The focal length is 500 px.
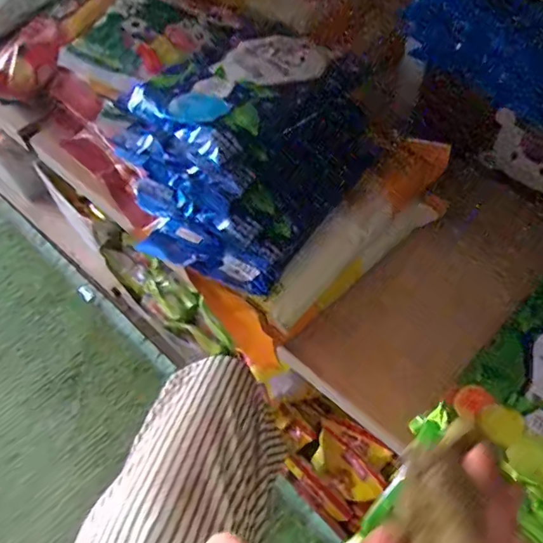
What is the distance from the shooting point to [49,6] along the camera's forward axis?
2.213ft

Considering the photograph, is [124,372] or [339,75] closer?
[339,75]

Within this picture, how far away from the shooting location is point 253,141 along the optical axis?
0.367 metres

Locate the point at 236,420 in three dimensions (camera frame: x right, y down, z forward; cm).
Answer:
(-3.9, 16.4, 55.3)

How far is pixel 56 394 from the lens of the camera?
1.091 m

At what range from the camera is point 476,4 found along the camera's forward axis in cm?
52.0

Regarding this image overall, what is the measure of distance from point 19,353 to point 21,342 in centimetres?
2.9

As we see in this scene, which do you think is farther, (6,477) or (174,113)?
(6,477)

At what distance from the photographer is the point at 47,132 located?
740 millimetres

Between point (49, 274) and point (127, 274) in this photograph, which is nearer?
point (127, 274)

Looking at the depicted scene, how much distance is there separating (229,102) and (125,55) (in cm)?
17.2

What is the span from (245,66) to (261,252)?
0.154 metres

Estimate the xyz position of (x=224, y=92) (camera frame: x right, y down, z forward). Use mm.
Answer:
(-36, -137, 385)

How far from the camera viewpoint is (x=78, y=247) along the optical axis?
1.246m

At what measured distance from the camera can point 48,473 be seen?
3.231ft

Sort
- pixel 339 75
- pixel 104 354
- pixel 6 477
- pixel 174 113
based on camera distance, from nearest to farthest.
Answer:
pixel 174 113, pixel 339 75, pixel 6 477, pixel 104 354

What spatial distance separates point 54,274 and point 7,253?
0.169m

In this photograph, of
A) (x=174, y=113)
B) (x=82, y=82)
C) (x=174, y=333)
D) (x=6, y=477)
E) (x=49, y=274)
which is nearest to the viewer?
(x=174, y=113)

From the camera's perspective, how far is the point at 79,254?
123.8cm

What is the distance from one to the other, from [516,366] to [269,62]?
1.087 ft

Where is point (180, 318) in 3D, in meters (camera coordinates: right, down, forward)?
(-0.158, 0.082, 0.875)

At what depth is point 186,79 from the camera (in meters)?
0.402

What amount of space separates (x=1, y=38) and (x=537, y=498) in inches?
31.44
